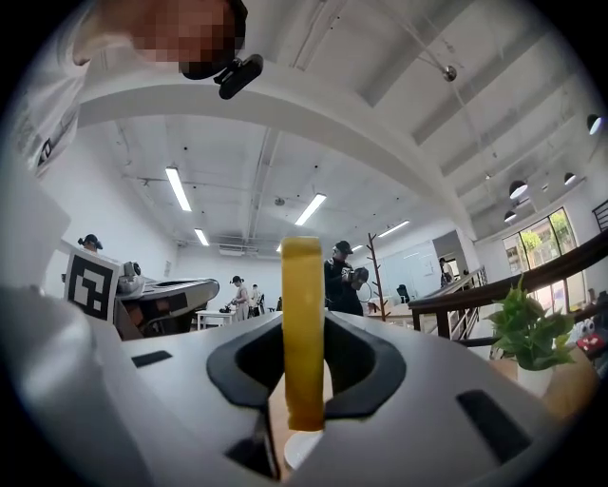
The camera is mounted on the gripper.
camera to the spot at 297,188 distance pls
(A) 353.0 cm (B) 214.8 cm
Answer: A
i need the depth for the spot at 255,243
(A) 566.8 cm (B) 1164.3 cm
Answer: A
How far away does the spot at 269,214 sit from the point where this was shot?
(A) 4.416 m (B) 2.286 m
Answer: A
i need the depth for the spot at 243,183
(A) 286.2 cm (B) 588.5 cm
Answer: A
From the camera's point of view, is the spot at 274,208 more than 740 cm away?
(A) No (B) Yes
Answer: A
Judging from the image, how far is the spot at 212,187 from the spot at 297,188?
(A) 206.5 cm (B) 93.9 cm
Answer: A
